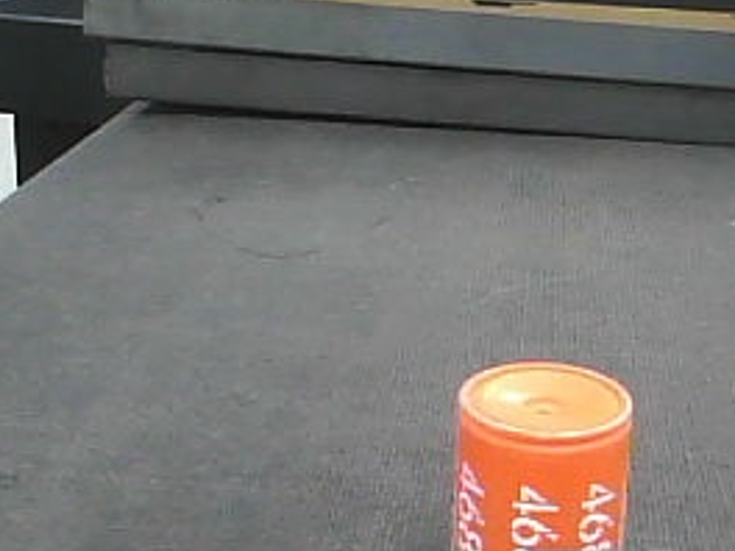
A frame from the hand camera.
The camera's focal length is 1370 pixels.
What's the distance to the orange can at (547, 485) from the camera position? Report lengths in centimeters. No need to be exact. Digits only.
33
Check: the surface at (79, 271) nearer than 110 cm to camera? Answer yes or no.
Yes.
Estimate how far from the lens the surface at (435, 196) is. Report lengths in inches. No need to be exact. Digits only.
31
